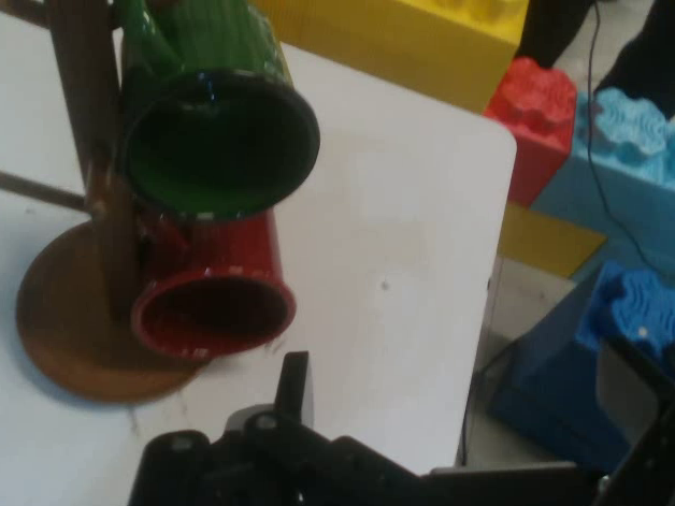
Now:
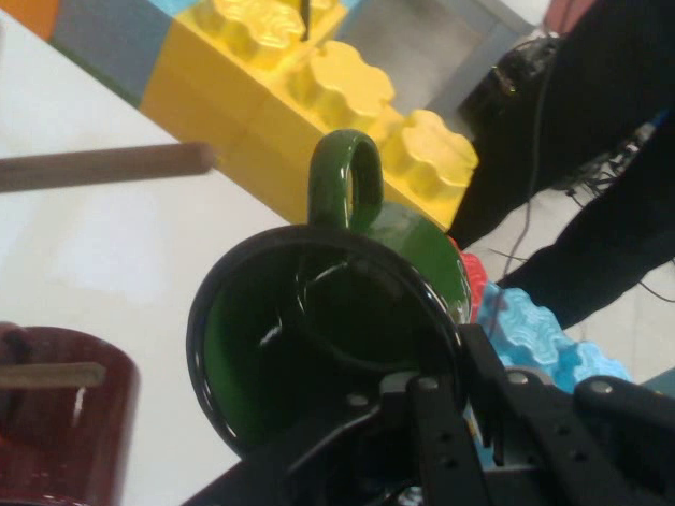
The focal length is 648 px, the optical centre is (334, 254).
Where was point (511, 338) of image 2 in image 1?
[613, 138]
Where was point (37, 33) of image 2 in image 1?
out of view
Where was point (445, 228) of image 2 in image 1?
[516, 46]
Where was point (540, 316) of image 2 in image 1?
[639, 109]
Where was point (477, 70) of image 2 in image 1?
out of view
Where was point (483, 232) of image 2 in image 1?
[563, 46]
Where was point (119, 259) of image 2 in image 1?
hidden
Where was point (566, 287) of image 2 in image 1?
[662, 73]
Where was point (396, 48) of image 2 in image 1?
out of view
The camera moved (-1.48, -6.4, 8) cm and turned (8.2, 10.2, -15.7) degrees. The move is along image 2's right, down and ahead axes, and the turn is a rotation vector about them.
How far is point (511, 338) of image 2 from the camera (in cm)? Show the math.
Match in image 1: (613, 138)
Lens distortion: small
With the camera's turn undone = (613, 138) rotated by (-8.2, -10.2, 15.7) degrees = (491, 294)
Disparity in y = 294 - 338 = -44 px
Pixels from centre = 294 - 254 = 40 px
Depth = (focal length × move down - pixels from centre × move ahead) / disparity = (648 × (-6.4) - 40 × 8) / (-44) = (-4147.2 - 320) / (-44) = -4467.2 / (-44) = 101.5 cm
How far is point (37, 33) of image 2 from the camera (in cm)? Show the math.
Match in image 1: out of view, so can't triangulate
Depth ≈ 87.0 cm
